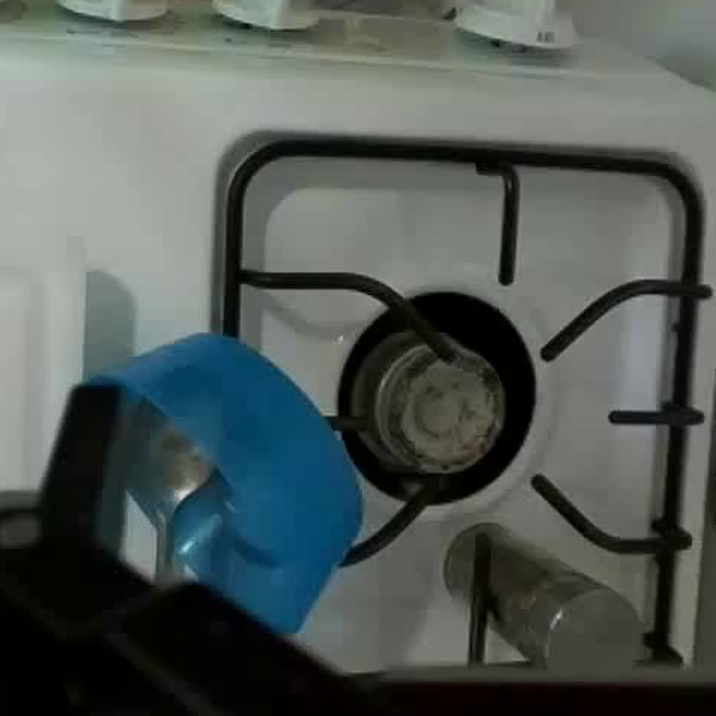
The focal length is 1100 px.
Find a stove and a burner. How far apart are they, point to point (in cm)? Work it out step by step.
Stove: pixel (409, 197), depth ~ 49.0 cm
Burner: pixel (442, 411), depth ~ 50.0 cm
Offset across the image ~ 9.7 cm
Depth offset = 50.0 - 49.0 = 1.0 cm
Straight-line distance = sqrt(offset across the image**2 + depth offset**2) = sqrt(9.7**2 + 1.0**2) = 9.8 cm
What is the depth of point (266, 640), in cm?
9.2
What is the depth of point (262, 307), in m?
0.482
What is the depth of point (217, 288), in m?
0.461
